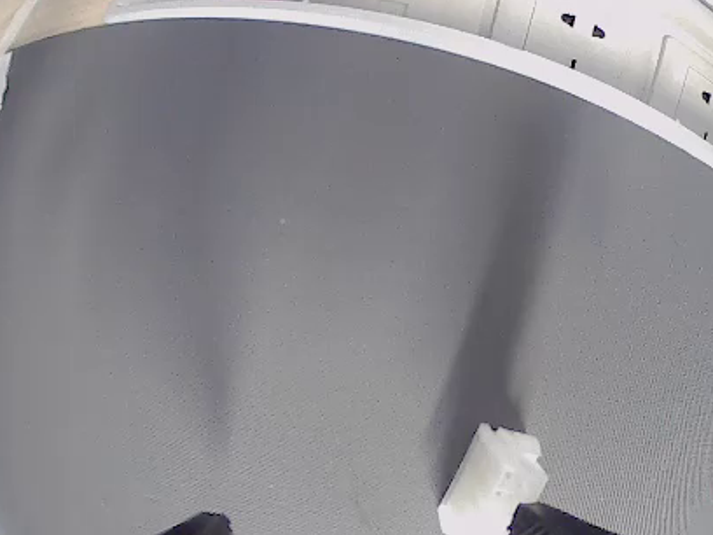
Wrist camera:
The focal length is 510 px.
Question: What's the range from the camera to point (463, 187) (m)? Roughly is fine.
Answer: 0.10

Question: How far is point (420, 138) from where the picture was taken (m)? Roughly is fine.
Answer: 0.10

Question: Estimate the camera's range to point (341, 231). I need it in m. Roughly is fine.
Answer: 0.10

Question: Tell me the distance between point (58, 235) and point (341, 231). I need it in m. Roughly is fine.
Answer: 0.08

